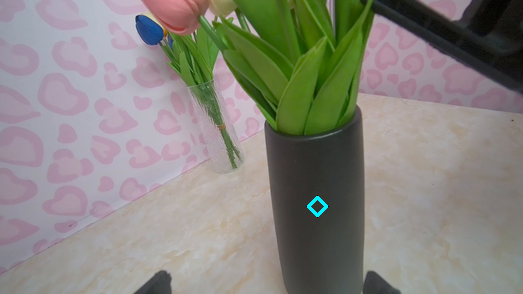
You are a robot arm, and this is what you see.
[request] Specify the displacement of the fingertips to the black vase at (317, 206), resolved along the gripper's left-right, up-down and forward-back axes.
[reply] 3.9 cm right, 0.0 cm up, 5.5 cm forward.
